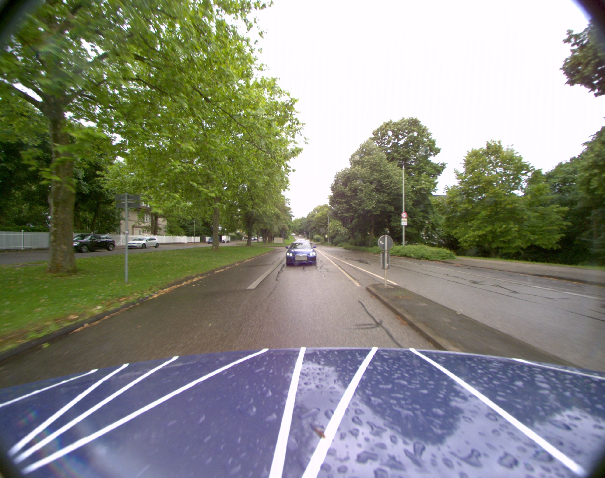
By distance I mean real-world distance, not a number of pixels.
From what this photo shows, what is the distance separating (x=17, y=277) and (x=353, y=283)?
426 inches

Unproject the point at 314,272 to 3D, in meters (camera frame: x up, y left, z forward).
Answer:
(-1.57, -0.52, 10.59)

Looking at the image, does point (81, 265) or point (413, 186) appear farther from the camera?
point (413, 186)

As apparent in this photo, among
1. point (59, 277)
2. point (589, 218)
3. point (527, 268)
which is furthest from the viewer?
point (589, 218)

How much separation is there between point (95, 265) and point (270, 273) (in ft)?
25.6

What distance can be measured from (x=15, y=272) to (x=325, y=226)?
2144 inches

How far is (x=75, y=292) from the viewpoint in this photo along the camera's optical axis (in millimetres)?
5959

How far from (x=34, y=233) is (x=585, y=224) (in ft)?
162

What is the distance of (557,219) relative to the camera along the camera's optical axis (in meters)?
17.4

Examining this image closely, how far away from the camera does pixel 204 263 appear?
13536mm

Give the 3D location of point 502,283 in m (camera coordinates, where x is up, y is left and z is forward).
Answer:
(-1.68, -7.91, 8.46)

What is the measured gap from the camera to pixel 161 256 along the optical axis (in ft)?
50.3

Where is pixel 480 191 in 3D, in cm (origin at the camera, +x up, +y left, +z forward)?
(479, -1692, 2038)

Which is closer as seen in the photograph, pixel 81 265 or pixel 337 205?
pixel 81 265

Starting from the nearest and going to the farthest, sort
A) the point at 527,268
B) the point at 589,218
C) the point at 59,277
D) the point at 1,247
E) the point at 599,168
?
the point at 59,277
the point at 599,168
the point at 527,268
the point at 1,247
the point at 589,218

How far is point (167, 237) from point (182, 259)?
1167 inches

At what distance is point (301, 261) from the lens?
1281 centimetres

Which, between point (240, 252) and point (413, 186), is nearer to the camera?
point (240, 252)

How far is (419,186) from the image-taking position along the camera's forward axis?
87.6 ft

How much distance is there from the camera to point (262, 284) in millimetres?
8228

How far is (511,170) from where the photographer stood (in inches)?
713

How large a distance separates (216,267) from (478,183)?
23.1 meters

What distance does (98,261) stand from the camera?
11.0 m
